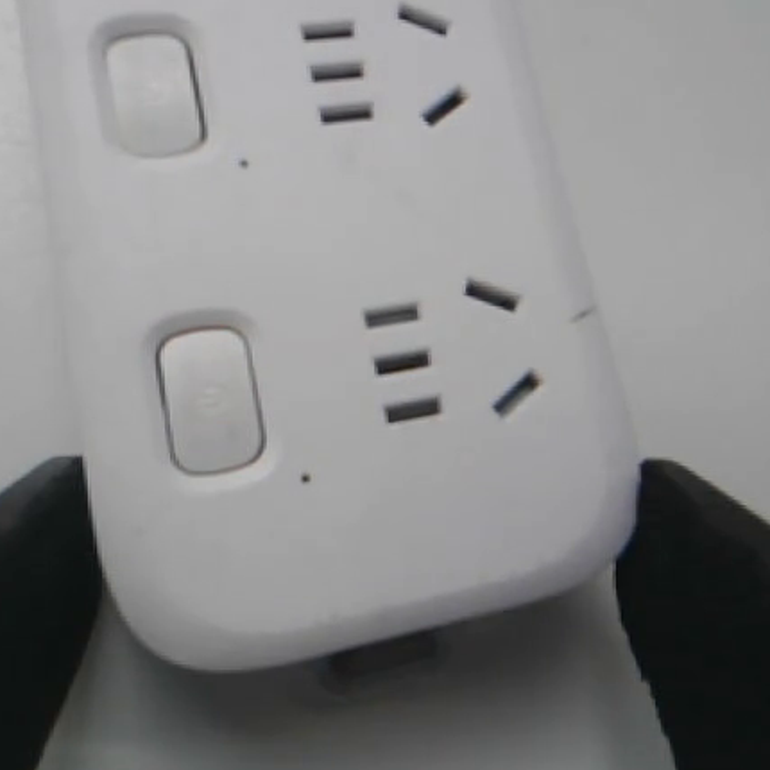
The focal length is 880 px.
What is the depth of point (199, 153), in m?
0.104
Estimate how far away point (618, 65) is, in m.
0.161
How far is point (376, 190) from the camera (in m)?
0.106
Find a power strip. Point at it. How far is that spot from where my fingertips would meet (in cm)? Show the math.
Where the fingertips would meet: pixel (368, 562), depth: about 12.0 cm
Power strip: pixel (360, 530), depth: about 9.5 cm
Forward = object depth - fingertip depth = 9.5 - 12.0 = -2.5 cm
Right of the fingertips: about -0.1 cm
Down from the fingertips: about -1.0 cm
Distance = sqrt(forward^2 + right^2 + down^2) = sqrt((-2.5)^2 + (-0.1)^2 + (-1.0)^2) = 2.7 cm
